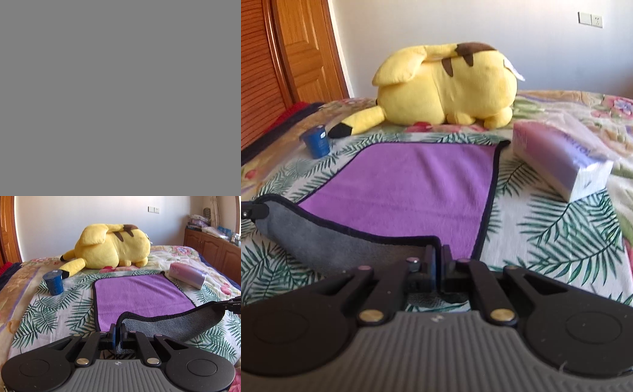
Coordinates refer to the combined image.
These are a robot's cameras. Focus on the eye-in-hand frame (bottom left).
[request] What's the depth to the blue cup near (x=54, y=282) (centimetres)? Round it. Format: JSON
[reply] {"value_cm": 31}
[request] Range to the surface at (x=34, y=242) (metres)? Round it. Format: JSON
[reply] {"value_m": 1.17}
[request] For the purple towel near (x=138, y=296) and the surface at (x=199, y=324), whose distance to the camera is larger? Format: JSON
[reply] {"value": "purple towel near (x=138, y=296)"}
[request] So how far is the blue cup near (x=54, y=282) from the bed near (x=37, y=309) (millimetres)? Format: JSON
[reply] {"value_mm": 93}
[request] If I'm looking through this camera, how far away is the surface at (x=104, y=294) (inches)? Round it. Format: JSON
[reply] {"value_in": 13}
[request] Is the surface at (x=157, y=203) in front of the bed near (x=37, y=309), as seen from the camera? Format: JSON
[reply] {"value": false}
